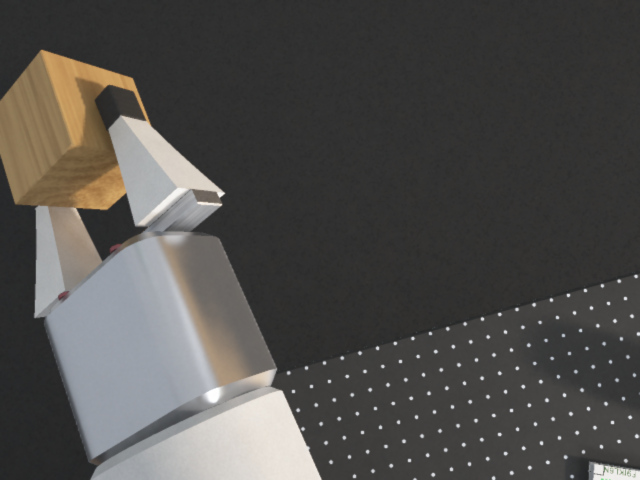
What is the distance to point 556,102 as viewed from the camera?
1.270 metres

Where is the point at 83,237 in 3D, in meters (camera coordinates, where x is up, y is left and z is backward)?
(0.001, 0.099, -0.227)

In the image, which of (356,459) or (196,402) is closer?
(196,402)

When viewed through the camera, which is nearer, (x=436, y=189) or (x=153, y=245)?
(x=153, y=245)

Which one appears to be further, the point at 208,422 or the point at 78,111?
the point at 78,111

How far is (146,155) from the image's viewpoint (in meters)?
0.187

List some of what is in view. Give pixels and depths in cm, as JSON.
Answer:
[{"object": "block", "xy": [60, 135], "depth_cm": 19.3}]

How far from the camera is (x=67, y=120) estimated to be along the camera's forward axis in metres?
0.193

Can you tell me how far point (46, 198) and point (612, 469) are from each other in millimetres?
576

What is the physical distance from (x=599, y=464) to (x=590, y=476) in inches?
0.61

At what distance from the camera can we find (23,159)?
20.5cm

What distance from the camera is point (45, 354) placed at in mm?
1167

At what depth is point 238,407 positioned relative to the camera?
16.5 cm

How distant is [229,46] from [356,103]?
1.097ft

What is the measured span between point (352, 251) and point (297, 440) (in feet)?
3.394

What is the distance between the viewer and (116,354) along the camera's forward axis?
17.5 centimetres

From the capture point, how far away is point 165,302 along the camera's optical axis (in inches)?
6.60

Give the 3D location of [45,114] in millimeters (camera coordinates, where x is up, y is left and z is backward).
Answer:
(46, 100, -198)
